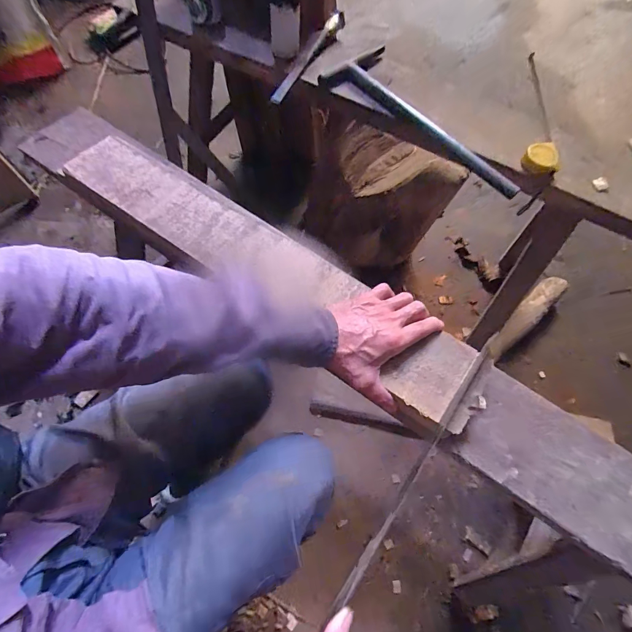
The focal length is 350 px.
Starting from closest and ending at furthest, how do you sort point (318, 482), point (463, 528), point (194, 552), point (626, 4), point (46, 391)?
point (46, 391)
point (194, 552)
point (318, 482)
point (463, 528)
point (626, 4)

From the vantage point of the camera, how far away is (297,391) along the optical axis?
86.9 centimetres

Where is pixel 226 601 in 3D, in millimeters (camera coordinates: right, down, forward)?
(-89, 281, 324)

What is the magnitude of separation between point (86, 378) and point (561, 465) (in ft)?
1.703

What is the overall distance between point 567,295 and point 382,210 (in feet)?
2.393

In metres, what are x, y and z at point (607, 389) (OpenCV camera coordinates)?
(0.859, 0.222, 1.053)

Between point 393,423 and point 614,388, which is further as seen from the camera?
point 614,388

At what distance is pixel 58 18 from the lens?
139.6 cm

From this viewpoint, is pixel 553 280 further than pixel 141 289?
Yes

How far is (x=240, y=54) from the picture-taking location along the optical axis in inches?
29.92

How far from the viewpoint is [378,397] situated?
413 mm

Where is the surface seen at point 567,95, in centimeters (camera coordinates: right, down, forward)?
(108.6, -94.6, 163.2)

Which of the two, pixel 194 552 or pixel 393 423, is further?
pixel 393 423

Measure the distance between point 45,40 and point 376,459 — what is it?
1.746m

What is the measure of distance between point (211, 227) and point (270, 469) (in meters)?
0.329

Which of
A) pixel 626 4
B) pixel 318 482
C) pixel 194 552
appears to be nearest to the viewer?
pixel 194 552

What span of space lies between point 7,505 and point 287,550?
0.291 metres

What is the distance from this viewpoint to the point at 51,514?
0.350m

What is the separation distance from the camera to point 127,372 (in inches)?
11.83

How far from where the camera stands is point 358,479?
2.748 feet

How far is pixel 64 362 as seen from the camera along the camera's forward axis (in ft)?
0.880

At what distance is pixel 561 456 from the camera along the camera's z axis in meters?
0.423

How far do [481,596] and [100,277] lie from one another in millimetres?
936
